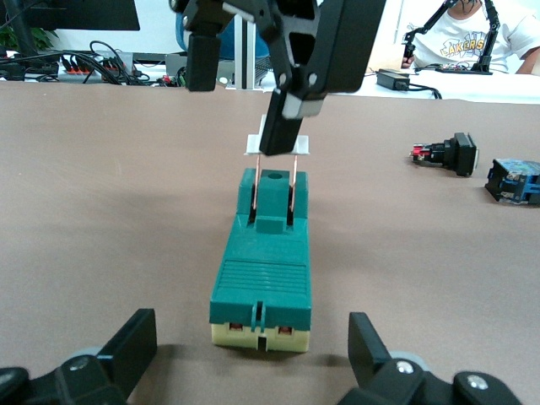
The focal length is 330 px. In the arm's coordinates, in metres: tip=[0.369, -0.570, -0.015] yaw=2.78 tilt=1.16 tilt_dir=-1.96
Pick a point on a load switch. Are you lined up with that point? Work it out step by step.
Load switch: at (261, 270)
Where the gripper would land if it went straight down: (252, 329)
Error right in the image ≈ 0.003 m
Error up in the image ≈ 0.003 m
Image right, in the arm's axes = (cos(yaw), sin(yaw)) = (cos(2.78), sin(2.78)) = (-0.935, 0.354)
Image up, in the arm's axes = (-sin(yaw), cos(yaw)) = (-0.354, -0.935)
Move = error right · image right + error up · image up = 0.003 · (-0.935, 0.354) + 0.003 · (-0.354, -0.935) = (-0.004, -0.002) m
New position = tip + move = (0.369, -0.570) + (-0.004, -0.002) = (0.365, -0.572) m
Length of the move = √((-0.004)² + (-0.002)²) = 0.004 m
Lined up (within 0.02 m)? 0.004 < 0.02, so yes
